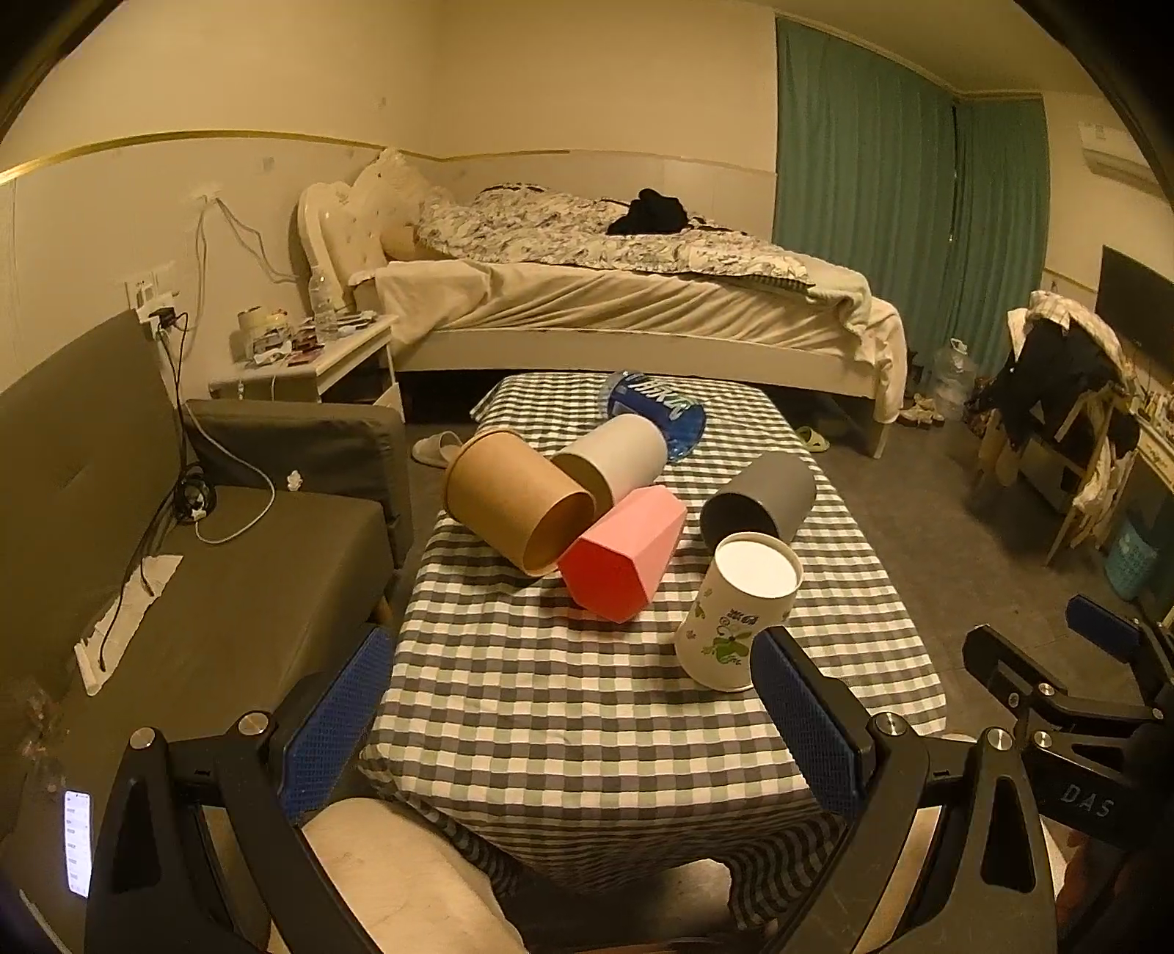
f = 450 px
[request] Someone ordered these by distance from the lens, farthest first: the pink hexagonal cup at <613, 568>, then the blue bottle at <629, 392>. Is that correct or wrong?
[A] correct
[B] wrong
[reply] [B] wrong
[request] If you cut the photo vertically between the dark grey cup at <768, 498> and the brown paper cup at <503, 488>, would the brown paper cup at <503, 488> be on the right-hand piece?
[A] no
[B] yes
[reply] [A] no
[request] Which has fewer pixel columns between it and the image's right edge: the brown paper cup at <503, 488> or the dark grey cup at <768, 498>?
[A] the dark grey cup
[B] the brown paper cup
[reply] [A] the dark grey cup
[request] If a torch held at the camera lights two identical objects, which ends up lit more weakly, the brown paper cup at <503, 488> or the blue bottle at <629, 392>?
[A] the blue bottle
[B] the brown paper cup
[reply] [A] the blue bottle
